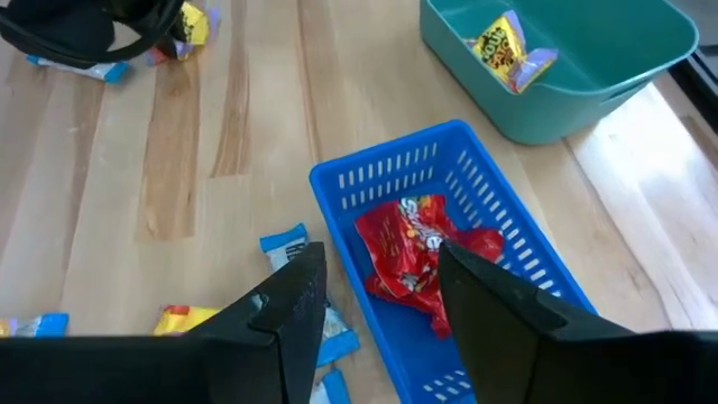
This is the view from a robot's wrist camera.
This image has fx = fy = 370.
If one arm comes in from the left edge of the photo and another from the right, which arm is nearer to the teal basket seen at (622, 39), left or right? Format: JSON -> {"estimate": "right"}
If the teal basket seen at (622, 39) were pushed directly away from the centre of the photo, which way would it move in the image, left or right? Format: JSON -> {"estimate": "right"}
